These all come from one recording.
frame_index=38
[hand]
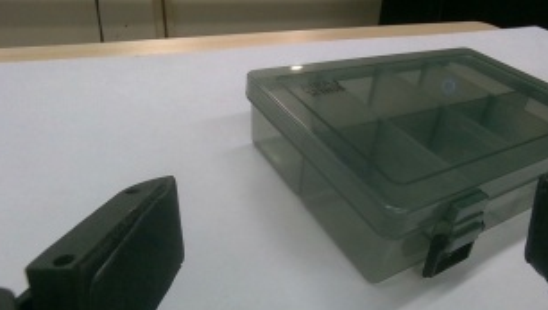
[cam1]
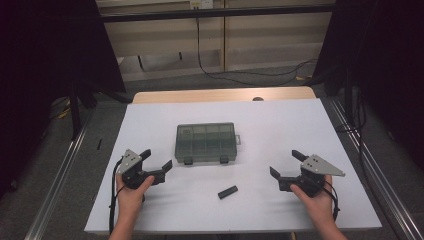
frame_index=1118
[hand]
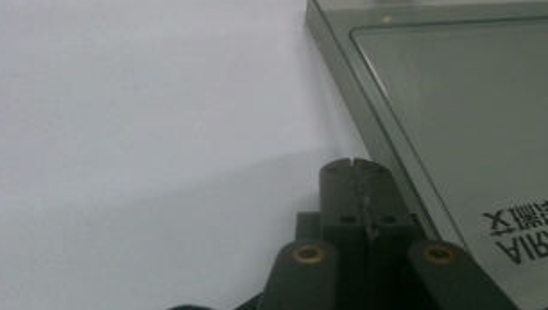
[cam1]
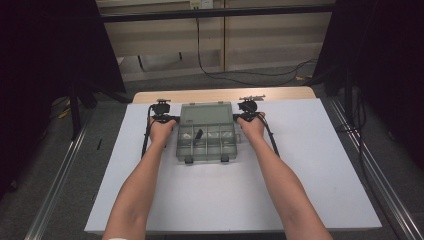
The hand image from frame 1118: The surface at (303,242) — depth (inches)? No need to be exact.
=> 3
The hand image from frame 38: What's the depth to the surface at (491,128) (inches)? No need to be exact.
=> 10
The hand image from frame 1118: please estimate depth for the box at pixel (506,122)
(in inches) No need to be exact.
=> 5
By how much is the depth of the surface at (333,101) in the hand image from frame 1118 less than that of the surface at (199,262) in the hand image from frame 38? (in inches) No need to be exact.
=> 2
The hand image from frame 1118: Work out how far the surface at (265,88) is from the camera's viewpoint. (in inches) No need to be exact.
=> 5
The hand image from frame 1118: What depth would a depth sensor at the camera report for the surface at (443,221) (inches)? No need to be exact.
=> 4
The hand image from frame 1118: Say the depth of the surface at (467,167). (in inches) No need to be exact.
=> 5
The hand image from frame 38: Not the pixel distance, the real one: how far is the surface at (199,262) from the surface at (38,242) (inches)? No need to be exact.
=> 3
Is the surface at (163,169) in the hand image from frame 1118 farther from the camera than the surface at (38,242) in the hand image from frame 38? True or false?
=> false
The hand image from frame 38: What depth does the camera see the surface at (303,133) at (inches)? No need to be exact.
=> 7
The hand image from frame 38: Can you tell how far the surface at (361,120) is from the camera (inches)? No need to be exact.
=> 8
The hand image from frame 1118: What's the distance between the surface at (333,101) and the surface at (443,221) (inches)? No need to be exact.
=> 2
